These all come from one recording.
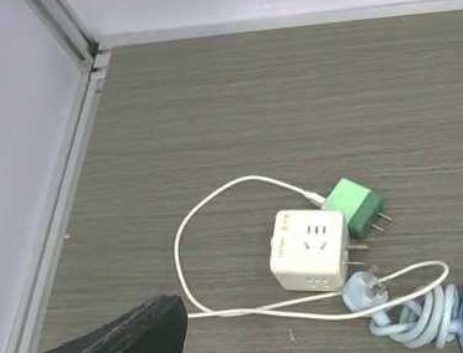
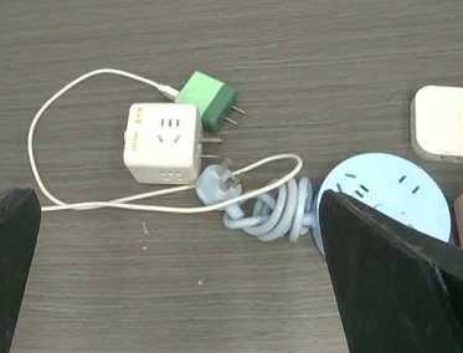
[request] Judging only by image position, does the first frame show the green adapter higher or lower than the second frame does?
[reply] Lower.
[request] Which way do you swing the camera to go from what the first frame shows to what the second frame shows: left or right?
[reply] Right.
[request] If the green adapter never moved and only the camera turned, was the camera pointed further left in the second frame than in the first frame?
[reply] No.
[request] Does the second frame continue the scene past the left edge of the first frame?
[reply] No.
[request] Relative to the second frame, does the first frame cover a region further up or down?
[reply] Up.
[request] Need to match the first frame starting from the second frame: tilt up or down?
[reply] Up.
